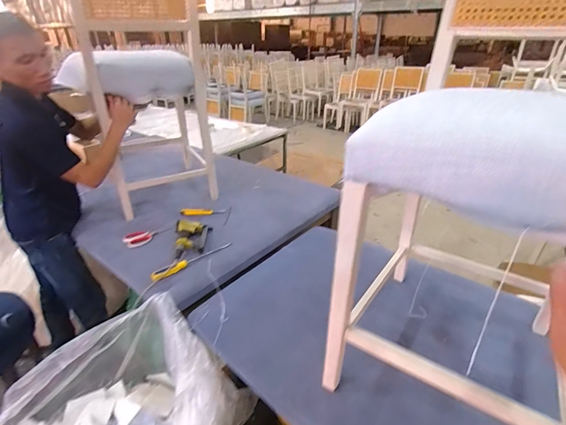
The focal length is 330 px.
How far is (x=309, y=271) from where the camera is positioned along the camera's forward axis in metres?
1.189

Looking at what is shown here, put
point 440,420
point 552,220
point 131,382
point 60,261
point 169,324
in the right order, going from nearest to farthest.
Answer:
point 552,220
point 440,420
point 169,324
point 131,382
point 60,261

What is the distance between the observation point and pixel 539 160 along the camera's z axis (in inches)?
15.28

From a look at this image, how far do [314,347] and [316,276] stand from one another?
30.7 cm

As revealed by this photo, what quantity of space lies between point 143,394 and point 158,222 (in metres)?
0.688

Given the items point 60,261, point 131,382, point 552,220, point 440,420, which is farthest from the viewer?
point 60,261

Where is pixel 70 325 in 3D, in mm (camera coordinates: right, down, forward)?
(-1134, 603, 1746)

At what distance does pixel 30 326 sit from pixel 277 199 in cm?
111.2

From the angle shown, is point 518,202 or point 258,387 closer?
point 518,202

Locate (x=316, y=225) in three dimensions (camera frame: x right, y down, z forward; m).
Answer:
(0.157, 0.060, 1.523)

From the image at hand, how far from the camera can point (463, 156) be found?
1.413 ft

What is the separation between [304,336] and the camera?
3.017ft

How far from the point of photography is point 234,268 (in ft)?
3.853

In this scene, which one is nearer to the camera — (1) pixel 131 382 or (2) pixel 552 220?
(2) pixel 552 220

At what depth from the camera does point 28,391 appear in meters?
0.996

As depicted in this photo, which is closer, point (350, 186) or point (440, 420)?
point (350, 186)

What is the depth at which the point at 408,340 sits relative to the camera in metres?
0.919

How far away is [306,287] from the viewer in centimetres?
111.0

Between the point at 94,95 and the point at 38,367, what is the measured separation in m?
1.151

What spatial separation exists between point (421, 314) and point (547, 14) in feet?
2.610

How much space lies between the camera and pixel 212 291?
109.7cm

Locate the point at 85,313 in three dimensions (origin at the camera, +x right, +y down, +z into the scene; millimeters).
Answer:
(-881, 449, 1460)

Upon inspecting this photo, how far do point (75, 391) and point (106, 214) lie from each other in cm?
71.2
